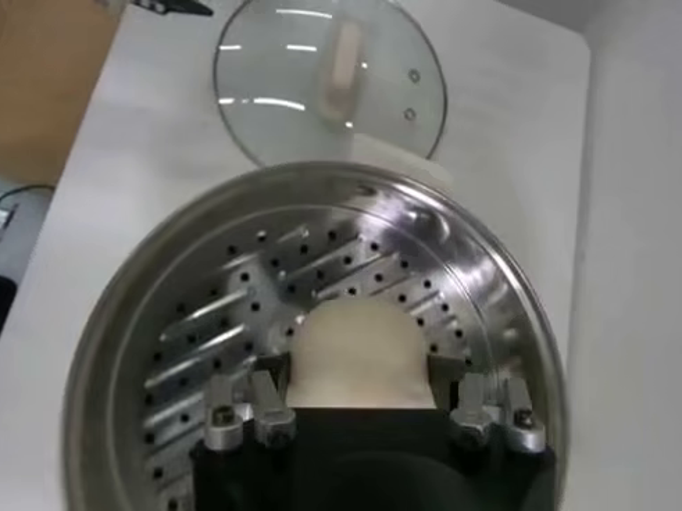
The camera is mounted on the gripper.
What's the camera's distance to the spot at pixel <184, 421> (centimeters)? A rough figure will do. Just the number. 30
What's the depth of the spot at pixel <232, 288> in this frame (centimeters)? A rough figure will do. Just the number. 33
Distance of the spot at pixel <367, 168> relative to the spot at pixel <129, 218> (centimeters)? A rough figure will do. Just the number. 30
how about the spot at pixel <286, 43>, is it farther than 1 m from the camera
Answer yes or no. no
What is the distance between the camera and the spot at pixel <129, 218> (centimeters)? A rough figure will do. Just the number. 47
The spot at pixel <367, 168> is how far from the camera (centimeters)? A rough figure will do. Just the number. 30
